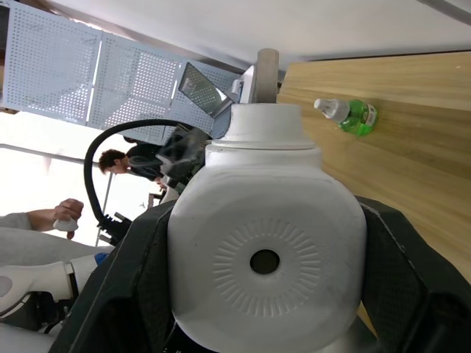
Jaw opening for the small bottle at (355, 115)?
3.5 cm.
Jaw opening for the white cap at (335, 109)?
2.4 cm.
The small bottle at (355, 115) vs the white cap at (335, 109): which is larger in real life?
The small bottle.
